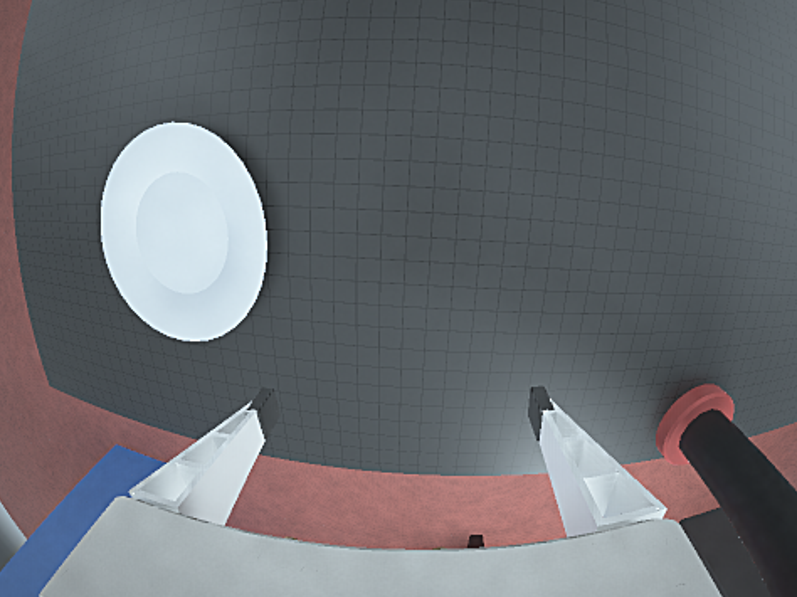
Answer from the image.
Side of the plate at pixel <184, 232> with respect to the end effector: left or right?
For the plate, it's left.
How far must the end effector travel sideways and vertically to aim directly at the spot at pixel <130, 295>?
Shift 0.246m to the left and 0.005m up.
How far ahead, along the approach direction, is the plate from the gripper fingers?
It's 0.117m.
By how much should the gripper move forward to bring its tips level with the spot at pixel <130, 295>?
Roughly 0.107m ahead of the tips.
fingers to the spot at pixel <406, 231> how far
Approximately 0.135m.
